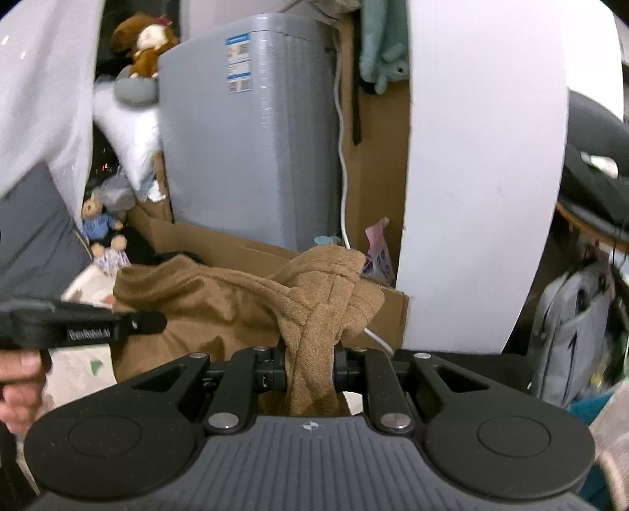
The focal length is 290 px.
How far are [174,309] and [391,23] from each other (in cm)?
68.1

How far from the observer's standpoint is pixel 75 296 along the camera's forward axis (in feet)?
2.367

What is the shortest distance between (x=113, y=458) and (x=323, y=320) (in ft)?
0.271

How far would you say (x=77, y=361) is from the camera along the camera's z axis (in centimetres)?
57.4

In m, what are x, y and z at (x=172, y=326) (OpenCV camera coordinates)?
(-0.090, 0.038, 0.169)

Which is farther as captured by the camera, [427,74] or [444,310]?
[444,310]

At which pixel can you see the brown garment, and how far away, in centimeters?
[220,310], 15.8 centimeters

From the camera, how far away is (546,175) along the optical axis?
30.1cm

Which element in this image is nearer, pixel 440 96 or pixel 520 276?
pixel 440 96

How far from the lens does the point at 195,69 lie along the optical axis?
1.920 ft

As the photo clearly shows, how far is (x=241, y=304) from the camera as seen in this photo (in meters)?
0.158

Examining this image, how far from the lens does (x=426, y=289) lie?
482 millimetres

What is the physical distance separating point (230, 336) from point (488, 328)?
18.42 inches

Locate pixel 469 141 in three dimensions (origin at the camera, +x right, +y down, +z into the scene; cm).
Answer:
(21.5, -17.3, 33.9)

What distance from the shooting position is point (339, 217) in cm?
93.5

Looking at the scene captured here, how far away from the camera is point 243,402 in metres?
0.063

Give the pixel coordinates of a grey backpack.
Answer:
(569, 326)

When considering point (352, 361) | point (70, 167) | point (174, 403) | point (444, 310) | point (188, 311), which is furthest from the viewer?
point (70, 167)

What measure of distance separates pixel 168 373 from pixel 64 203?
1.060 meters
